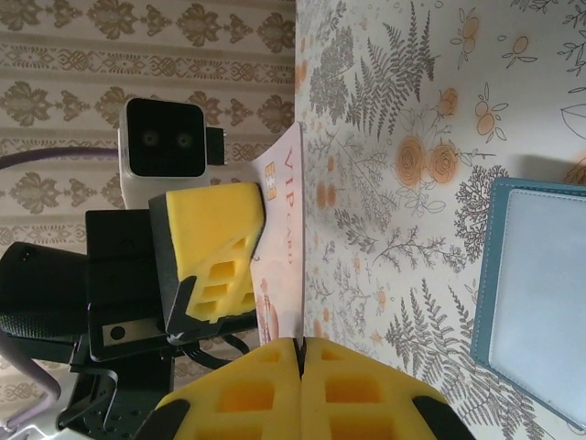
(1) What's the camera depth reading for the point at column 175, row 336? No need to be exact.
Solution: 15 centimetres.
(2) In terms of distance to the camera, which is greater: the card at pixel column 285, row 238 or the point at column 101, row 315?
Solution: The point at column 101, row 315.
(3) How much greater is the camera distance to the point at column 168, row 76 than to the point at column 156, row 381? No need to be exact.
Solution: 36 centimetres.
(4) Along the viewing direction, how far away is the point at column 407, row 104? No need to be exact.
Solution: 28 centimetres.
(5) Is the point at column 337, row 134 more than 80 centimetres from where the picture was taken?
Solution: No.
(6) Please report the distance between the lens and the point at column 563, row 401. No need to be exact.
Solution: 15 centimetres.
